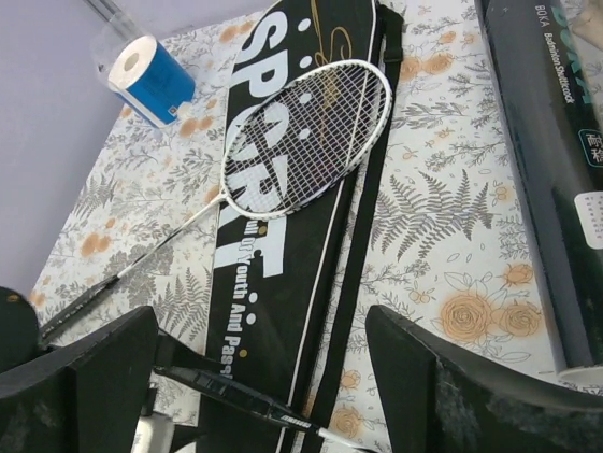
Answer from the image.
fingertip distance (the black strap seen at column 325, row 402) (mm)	276
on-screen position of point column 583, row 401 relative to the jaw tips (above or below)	below
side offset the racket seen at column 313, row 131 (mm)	right: 66
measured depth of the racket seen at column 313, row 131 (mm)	525
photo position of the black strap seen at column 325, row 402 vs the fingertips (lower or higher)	lower
